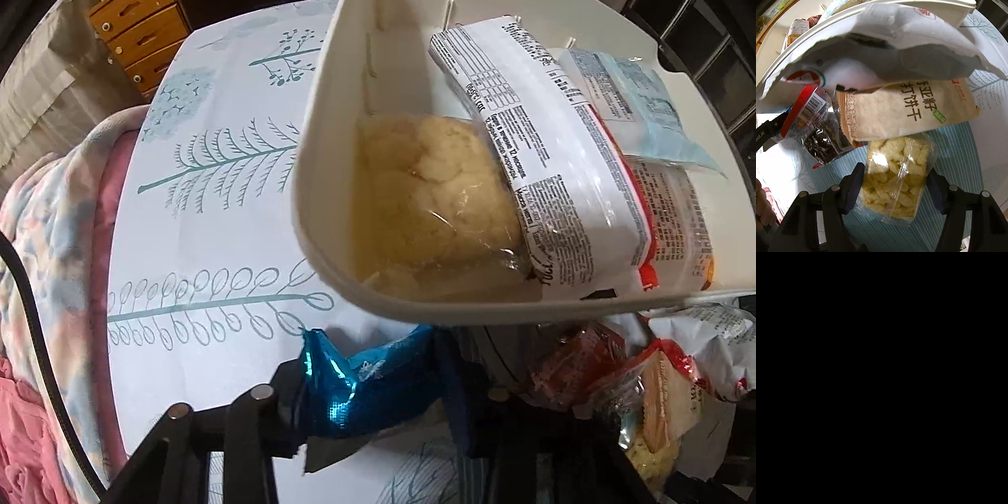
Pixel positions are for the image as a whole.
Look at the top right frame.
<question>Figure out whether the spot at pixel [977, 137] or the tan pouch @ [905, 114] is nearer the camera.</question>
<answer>the tan pouch @ [905, 114]</answer>
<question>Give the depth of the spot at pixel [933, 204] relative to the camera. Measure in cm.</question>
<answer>11 centimeters</answer>
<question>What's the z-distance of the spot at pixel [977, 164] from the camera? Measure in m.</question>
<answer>0.10 meters</answer>
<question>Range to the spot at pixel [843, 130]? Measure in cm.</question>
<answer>9 centimeters</answer>
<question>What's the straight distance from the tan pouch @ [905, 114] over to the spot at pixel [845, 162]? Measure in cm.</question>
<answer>9 centimeters</answer>
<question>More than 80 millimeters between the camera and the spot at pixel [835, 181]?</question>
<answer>yes</answer>
